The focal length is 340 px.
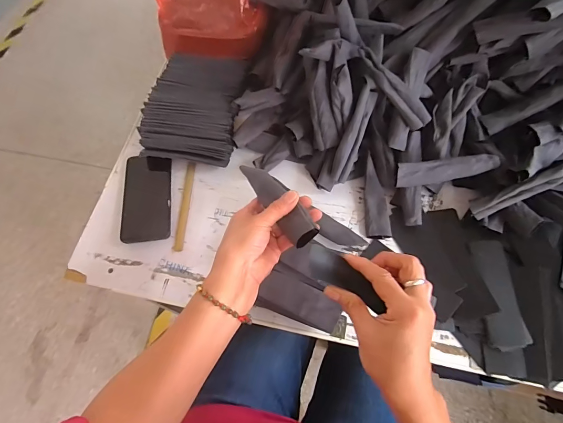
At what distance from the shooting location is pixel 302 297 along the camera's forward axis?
474 mm

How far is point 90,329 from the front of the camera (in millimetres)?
1257

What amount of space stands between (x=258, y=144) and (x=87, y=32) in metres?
2.081

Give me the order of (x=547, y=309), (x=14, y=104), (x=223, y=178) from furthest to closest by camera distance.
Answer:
(x=14, y=104) → (x=223, y=178) → (x=547, y=309)

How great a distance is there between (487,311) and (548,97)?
0.335m

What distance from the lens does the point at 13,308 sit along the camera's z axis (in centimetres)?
129.0

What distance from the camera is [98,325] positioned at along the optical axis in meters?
1.260

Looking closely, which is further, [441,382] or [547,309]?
[441,382]

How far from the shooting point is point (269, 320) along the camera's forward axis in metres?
0.513

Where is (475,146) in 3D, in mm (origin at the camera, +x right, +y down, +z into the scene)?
(315, -105, 550)

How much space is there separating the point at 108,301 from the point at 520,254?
130.0 cm

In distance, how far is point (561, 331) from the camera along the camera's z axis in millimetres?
459

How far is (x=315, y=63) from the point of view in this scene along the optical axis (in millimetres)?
524

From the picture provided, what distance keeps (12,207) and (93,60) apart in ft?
3.586

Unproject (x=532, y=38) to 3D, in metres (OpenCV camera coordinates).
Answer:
(0.353, -0.243, 0.473)

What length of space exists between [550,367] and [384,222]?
286 millimetres

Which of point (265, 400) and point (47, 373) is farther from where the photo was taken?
point (47, 373)

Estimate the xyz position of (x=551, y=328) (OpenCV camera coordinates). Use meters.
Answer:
(0.364, 0.157, 0.461)

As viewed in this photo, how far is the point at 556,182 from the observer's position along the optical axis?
0.484 m

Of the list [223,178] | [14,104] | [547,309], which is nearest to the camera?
[547,309]

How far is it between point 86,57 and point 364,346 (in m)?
2.393

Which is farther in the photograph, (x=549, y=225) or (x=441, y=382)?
(x=441, y=382)

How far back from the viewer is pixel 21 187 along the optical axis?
1.464 m
